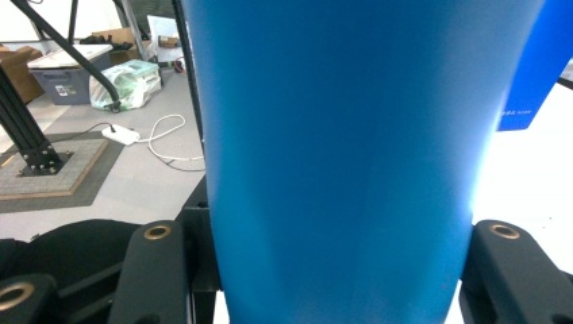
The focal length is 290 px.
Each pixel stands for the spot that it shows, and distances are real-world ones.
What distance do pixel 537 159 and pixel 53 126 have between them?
8.037ft

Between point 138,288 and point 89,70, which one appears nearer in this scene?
point 138,288

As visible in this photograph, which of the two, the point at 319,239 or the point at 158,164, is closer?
the point at 319,239

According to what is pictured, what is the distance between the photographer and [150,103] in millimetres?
2059

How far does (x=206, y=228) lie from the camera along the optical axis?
0.260 feet

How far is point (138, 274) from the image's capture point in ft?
0.20

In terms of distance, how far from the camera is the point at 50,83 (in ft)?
6.80

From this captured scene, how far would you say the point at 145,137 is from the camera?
167.8cm

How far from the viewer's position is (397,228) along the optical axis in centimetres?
5.4

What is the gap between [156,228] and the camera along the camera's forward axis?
0.07 meters

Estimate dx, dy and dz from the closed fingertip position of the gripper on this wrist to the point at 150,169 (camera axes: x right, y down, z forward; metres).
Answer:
(-0.664, 0.031, 1.304)

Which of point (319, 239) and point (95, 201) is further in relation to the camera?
point (95, 201)

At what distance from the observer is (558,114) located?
39.9 centimetres

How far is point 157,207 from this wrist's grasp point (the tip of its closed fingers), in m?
1.23

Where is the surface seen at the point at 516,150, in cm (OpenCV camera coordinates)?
(27.6, -1.3, 34.9)

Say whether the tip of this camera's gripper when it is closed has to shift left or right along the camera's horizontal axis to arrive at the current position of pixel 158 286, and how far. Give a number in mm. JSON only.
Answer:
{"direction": "left", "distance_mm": 34}

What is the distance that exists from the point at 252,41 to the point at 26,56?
9.794ft

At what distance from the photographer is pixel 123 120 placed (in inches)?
73.73

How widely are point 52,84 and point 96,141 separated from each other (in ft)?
2.71

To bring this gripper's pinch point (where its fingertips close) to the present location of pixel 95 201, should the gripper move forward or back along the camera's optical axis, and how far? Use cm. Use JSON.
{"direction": "forward", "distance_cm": 115.9}

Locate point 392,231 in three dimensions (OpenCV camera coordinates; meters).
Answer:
(0.020, 0.013, 0.054)

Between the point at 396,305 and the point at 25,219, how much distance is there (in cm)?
165.3

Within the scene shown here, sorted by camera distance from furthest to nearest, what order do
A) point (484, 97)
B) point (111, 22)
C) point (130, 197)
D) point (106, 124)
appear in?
point (111, 22), point (106, 124), point (130, 197), point (484, 97)

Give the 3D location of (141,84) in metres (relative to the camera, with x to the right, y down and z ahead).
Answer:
(-1.019, -0.543, 2.054)

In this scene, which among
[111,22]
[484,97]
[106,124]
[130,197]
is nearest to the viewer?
[484,97]

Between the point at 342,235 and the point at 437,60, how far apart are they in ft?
0.11
